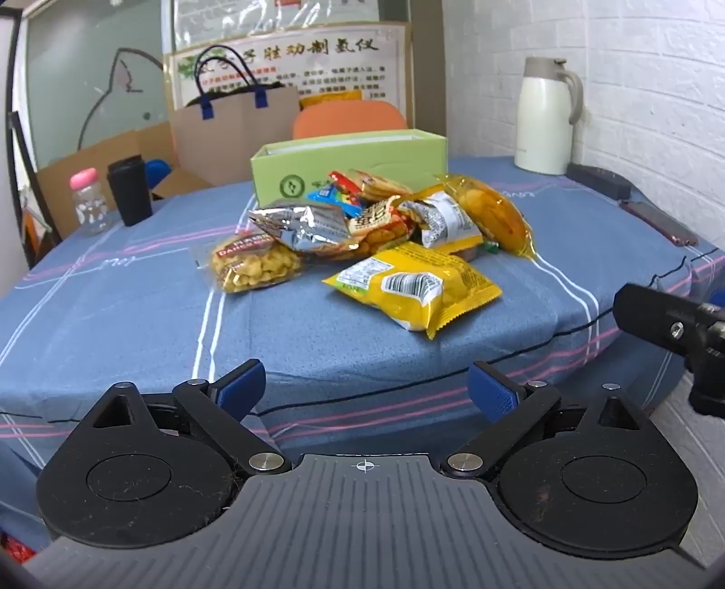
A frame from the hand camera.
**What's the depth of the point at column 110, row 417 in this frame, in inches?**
2.6 inches

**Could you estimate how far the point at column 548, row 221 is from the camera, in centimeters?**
39.8 centimeters

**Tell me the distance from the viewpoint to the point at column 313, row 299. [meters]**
0.279 meters

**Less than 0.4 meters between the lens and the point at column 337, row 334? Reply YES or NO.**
YES

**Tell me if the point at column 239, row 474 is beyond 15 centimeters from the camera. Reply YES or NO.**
NO

